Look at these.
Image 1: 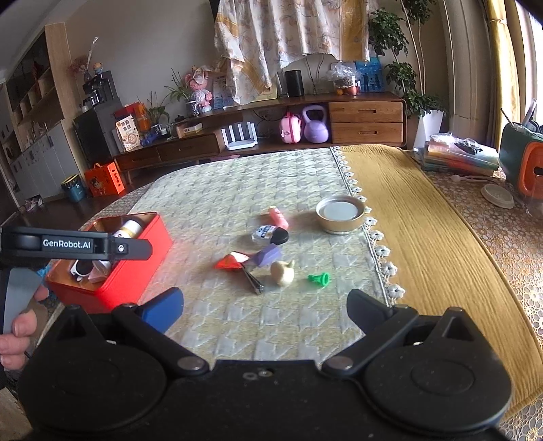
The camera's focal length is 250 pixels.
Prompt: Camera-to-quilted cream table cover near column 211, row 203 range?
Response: 20.0 inches

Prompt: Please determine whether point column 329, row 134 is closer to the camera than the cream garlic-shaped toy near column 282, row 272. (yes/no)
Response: no

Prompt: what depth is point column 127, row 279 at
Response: 11.9 inches

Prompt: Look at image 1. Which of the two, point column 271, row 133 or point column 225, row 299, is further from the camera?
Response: point column 271, row 133

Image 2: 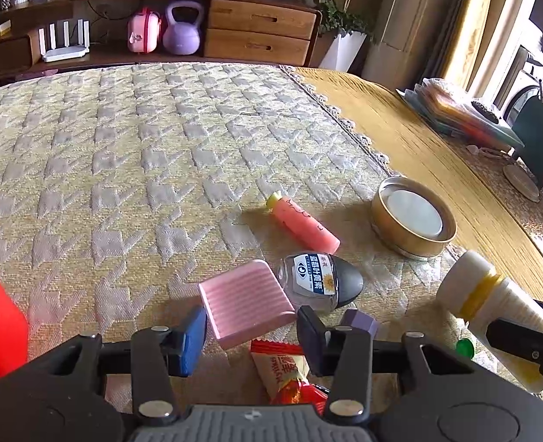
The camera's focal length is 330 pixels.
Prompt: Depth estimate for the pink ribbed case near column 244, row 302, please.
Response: 5.7 inches

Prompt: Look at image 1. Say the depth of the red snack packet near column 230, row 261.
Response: 12.7 inches

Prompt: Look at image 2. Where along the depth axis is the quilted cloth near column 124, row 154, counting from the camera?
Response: 9.9 inches

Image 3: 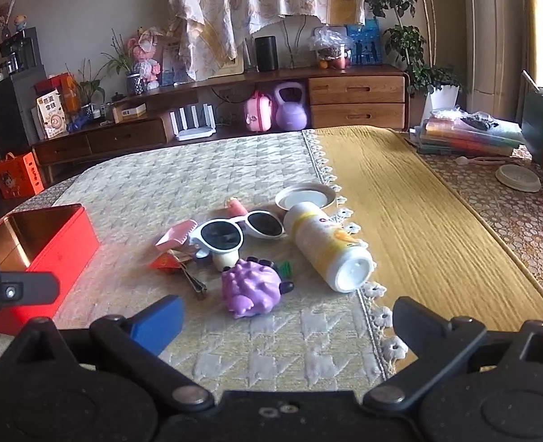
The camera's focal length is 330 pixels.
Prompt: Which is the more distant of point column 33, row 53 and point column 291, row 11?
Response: point column 33, row 53

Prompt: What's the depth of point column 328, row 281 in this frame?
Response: 11.0 inches

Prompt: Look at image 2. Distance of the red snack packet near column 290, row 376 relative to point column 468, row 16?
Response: 66.6 inches

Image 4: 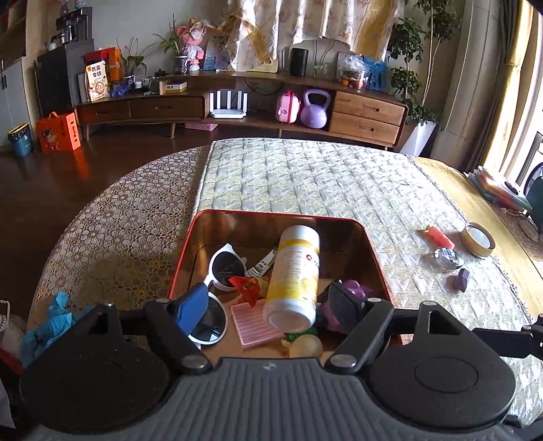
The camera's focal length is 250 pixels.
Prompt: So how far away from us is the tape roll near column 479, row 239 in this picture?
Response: 13.2 inches

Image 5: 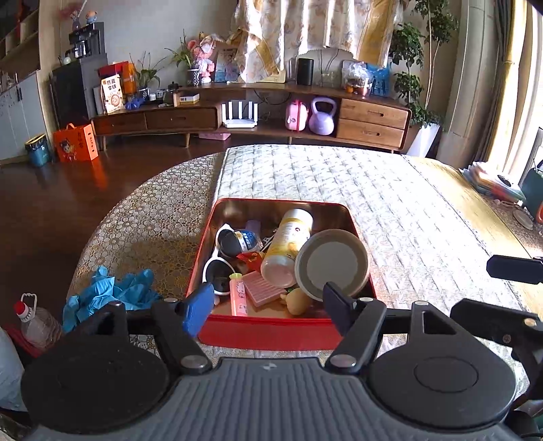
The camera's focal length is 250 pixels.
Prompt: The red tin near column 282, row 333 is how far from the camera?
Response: 8.4 inches

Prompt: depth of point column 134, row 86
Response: 67.5 inches

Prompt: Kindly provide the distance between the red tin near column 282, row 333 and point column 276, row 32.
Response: 72.2 inches

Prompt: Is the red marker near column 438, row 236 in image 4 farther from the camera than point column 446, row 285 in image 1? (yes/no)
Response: yes

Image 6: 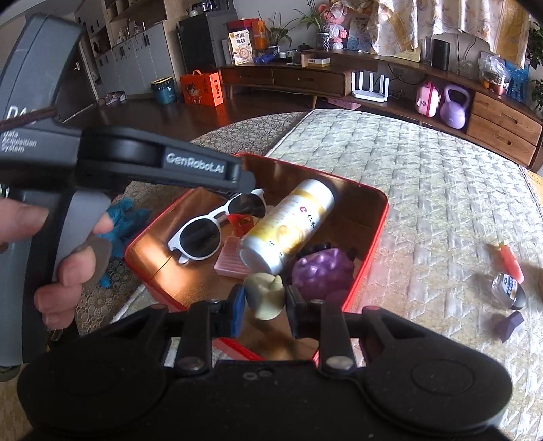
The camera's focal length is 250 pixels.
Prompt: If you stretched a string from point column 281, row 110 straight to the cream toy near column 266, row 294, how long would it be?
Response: 72.4 inches

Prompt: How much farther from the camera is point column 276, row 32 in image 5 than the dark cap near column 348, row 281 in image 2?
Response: 46.6 inches

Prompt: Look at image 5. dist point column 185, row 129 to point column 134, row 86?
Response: 28.7 inches

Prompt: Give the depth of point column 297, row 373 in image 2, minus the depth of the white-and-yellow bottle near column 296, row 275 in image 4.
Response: -3.2 inches

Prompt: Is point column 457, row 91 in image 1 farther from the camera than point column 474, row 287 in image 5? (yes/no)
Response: yes

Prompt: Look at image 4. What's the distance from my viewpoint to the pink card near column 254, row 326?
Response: 8.3 inches

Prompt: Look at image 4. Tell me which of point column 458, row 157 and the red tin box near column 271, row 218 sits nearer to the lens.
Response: the red tin box near column 271, row 218

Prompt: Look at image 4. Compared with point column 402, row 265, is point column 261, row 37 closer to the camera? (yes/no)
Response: no

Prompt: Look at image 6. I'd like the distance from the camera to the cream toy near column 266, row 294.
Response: 5.0 inches

